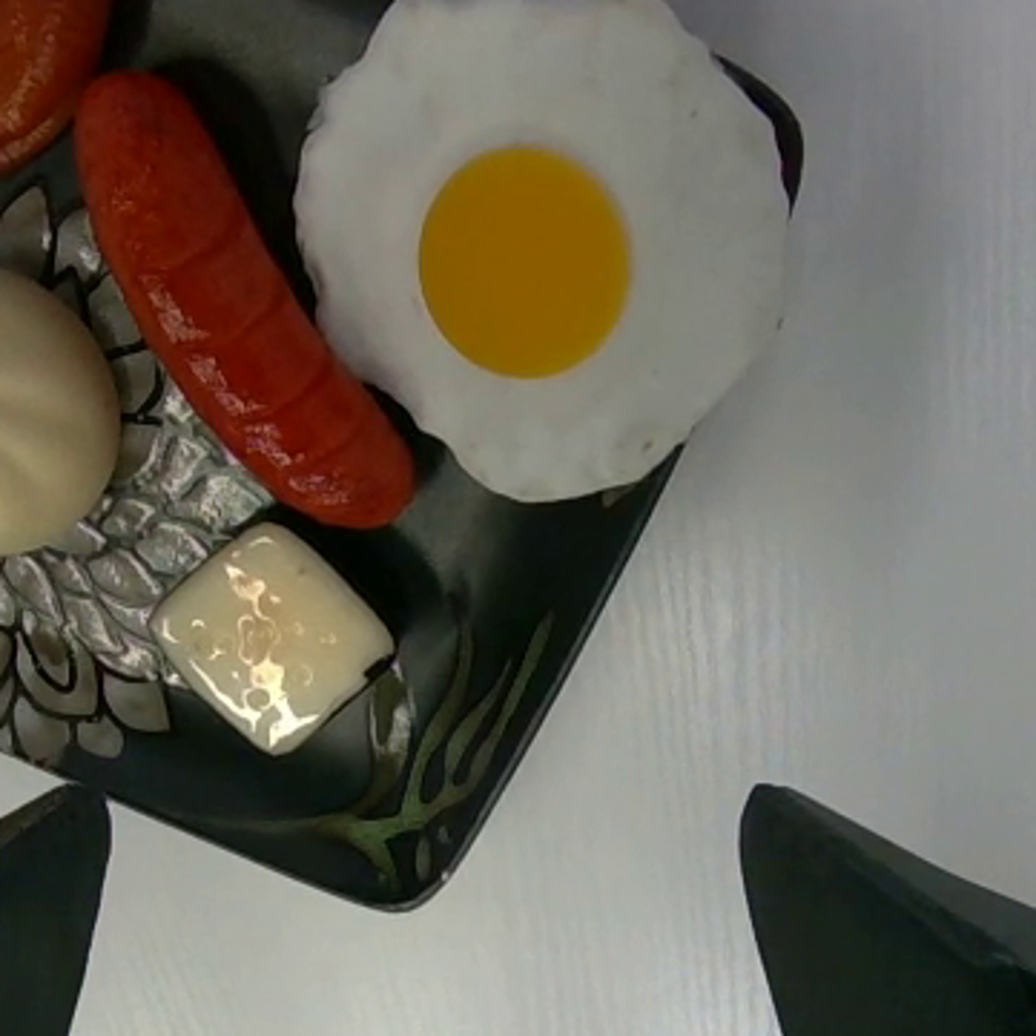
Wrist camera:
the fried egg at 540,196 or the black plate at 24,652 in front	The fried egg.
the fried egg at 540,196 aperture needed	0.086 m.
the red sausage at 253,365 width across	0.027 m.
